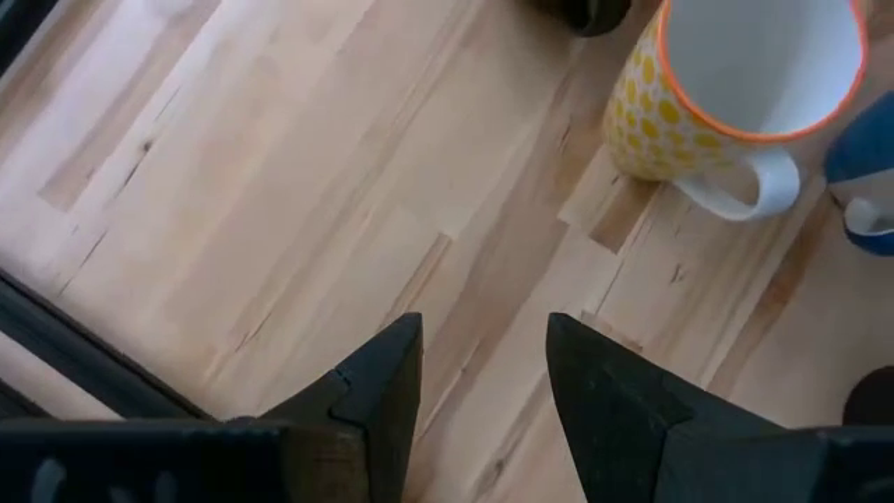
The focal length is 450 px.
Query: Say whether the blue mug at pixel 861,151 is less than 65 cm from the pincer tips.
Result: yes
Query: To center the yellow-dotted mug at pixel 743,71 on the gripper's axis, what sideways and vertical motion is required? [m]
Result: right by 0.145 m, up by 0.066 m
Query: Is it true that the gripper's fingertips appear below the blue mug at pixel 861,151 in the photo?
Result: yes
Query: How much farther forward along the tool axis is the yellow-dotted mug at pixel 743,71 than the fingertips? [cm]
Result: about 16.1 cm
